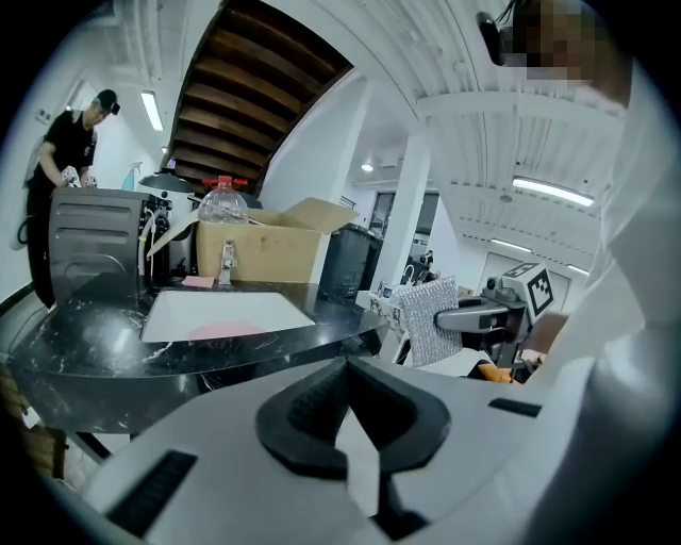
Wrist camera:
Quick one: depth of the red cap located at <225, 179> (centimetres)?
Maybe 59.4 centimetres.
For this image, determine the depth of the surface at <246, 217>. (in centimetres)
Roughly 72.6 centimetres.
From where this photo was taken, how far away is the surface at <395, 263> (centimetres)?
I'd estimate 161.9 centimetres.
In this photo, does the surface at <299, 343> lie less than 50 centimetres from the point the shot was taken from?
Yes.
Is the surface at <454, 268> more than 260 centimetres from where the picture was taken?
Yes.
